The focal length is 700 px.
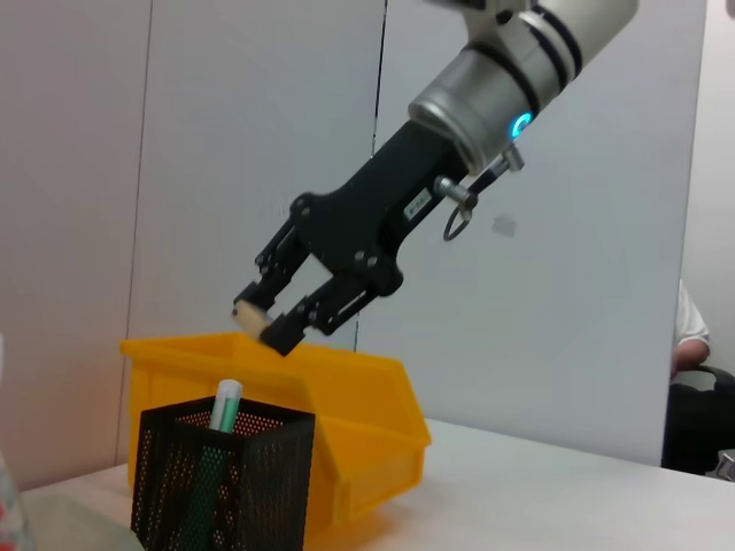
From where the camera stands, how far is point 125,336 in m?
0.645

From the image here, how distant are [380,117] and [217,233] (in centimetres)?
35.1

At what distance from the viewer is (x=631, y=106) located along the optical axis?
0.831m

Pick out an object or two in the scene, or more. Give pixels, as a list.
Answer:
- eraser (246, 311)

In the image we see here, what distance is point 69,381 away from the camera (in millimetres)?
597

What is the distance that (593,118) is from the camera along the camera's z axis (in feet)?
2.788

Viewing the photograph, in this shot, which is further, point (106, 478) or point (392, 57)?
point (392, 57)

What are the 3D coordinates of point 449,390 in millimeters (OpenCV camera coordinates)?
(120, 150, 931)

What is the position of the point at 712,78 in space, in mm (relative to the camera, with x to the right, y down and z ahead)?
(1059, -601, 2121)

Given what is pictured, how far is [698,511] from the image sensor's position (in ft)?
2.138

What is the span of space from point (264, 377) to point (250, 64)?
41.2 cm

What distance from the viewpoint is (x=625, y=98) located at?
0.835 m

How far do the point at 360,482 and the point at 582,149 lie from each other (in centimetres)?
54.8

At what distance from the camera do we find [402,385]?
57.8cm

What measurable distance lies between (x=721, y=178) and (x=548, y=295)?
5.139 feet

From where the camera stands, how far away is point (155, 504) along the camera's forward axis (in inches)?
14.90

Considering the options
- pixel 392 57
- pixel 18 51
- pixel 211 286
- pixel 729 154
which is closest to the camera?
pixel 18 51

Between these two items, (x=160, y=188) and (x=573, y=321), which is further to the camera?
(x=573, y=321)
